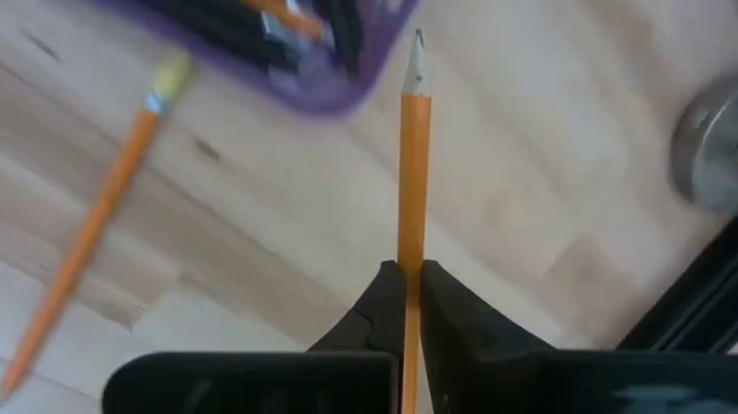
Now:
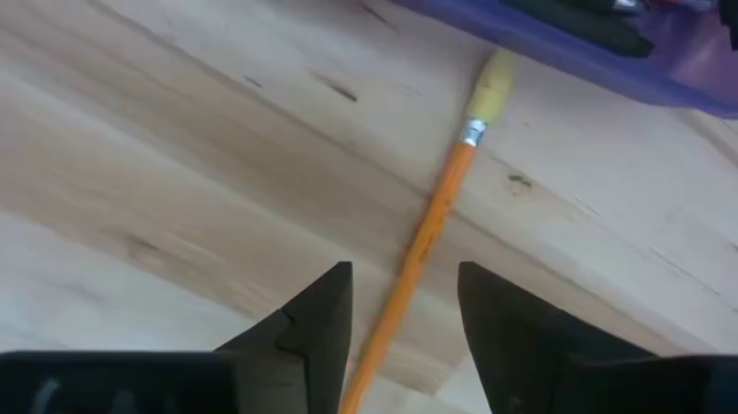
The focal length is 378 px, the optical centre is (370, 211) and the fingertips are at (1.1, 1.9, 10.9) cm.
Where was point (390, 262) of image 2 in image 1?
[88, 198]
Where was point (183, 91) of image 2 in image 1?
out of view
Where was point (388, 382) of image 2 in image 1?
[88, 310]
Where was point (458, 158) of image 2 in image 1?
[144, 120]
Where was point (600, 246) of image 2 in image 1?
[283, 217]
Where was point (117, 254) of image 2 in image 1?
out of view
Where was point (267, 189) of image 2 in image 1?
out of view
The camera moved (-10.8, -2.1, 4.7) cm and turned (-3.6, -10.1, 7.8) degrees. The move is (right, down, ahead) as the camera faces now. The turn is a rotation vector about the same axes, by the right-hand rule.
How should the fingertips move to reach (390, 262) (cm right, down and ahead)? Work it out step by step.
Match in image 1: (88, 198)
Lens distortion: small
Without the rotation = (88, 198) rotated by (3.6, 10.1, -7.8) degrees = (179, 207)
Shift in x = 179 - 390 = -211 px
Pixels from centre = 179 - 370 = -191 px
Depth = (focal length * move right - pixels from centre * move ahead) / shift = (378 * (-10.8) - (-191) * 4.7) / (-211) = (-4082.4 - (-897.7)) / (-211) = -3184.7 / (-211) = 15.1 cm
Right of the camera = (x - centre x) * depth / focal length = (390 - 370) * 15.1 / 378 = 0.8 cm
Down from the camera = (y - centre y) * depth / focal length = (262 - 211) * 15.1 / 378 = 2.0 cm
Offset = (right, down, depth) - fingertips = (0.8, 2.0, 15.1) - (1.1, 1.9, 10.9) = (-0.3, 0.1, 4.2) cm
Would the fingertips close on that exact spot? no
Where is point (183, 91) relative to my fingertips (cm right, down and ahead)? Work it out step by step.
Match in image 1: out of view, so can't triangulate
Depth by eye ≈ 12.2 cm
Right of the camera = (x - centre x) * depth / focal length = (183 - 370) * 12.2 / 378 = -6.0 cm
Down from the camera = (y - centre y) * depth / focal length = (91 - 211) * 12.2 / 378 = -3.9 cm
Offset = (right, down, depth) - fingertips = (-6.0, -3.9, 12.2) - (1.1, 1.9, 10.9) = (-7.1, -5.8, 1.3) cm
Would the fingertips close on that exact spot? no
